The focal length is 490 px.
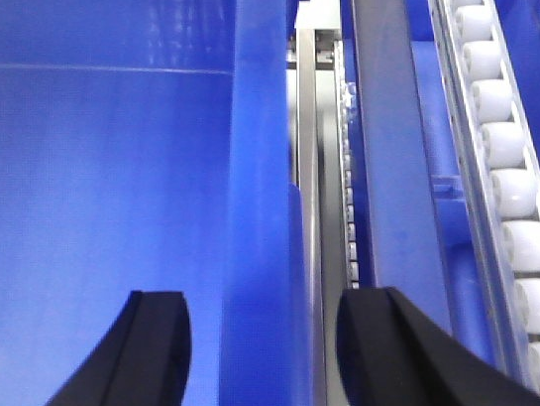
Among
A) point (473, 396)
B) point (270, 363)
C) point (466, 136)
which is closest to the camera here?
point (473, 396)

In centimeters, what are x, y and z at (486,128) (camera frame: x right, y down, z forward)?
(14.7, -5.1, 33.9)

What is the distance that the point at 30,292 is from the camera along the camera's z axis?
0.269m

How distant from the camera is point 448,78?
37.3 centimetres

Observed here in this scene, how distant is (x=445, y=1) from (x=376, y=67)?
0.133 m

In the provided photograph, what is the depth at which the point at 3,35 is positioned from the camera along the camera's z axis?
30.1cm

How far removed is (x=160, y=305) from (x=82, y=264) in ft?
0.625

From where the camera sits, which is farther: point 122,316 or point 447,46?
point 447,46

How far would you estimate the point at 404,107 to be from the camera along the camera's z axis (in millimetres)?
304

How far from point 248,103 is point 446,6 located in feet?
0.956

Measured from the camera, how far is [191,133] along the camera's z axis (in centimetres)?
31.5

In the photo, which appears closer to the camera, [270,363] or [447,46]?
[270,363]

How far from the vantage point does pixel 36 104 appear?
317 mm

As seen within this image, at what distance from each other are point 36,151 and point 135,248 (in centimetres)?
9.4

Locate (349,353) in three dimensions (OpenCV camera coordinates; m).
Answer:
(0.017, 0.032, 0.104)

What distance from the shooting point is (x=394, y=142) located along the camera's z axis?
0.294 m

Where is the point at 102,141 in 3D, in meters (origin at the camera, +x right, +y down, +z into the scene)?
(-0.107, -0.039, 0.310)

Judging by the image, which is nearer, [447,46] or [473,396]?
[473,396]

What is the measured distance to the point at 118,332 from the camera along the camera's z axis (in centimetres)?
9.6

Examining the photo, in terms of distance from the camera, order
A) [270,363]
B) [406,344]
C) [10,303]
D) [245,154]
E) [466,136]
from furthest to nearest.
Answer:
[466,136], [10,303], [245,154], [270,363], [406,344]

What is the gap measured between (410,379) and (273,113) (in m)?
0.114

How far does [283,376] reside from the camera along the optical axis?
0.138m

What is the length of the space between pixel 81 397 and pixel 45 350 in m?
0.208
